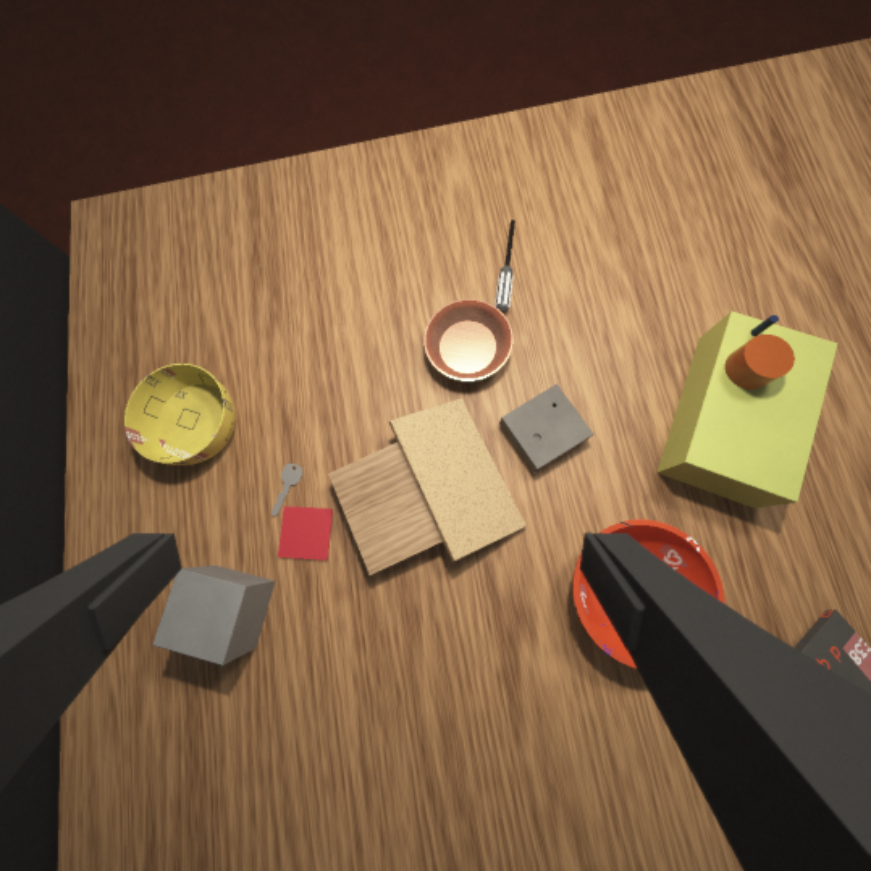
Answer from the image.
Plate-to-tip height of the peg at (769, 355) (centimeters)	2.5 cm
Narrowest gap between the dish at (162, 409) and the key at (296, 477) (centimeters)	6.1 cm
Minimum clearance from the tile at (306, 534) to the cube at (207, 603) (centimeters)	2.1 cm
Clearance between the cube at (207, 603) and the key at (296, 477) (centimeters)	5.7 cm
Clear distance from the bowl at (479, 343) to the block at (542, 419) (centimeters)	4.0 cm
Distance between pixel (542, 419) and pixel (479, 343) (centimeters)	10.2 cm
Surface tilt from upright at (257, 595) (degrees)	0 degrees
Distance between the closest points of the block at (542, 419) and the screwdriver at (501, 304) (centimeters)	9.2 cm
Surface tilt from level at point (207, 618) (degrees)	0 degrees
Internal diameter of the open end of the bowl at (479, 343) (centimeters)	8.2 cm
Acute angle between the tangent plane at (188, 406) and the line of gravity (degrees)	90 degrees
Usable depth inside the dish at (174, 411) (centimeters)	3.5 cm
